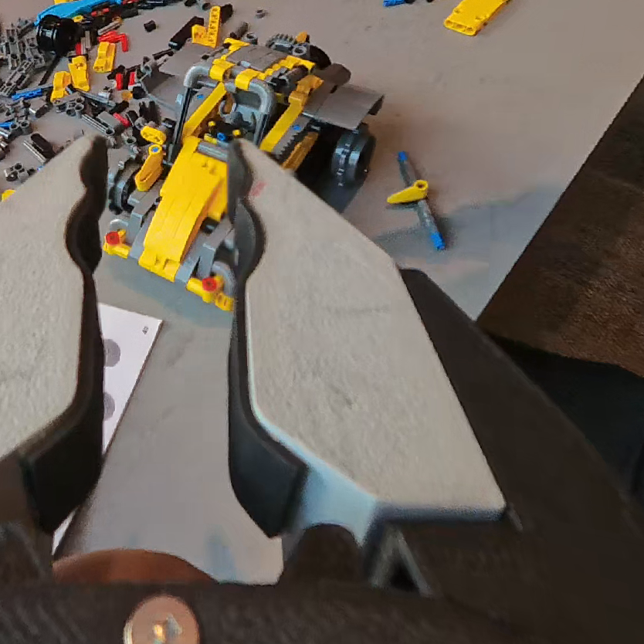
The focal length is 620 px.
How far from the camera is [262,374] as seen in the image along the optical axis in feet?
0.263

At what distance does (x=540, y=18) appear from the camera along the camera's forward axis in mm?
470

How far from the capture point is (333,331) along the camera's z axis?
0.088m

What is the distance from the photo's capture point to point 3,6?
1.587 feet

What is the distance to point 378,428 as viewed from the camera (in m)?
0.078

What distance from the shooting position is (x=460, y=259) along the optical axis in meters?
0.369

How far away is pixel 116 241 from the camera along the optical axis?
331mm

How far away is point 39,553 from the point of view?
5.9cm

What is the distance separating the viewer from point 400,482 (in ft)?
0.241
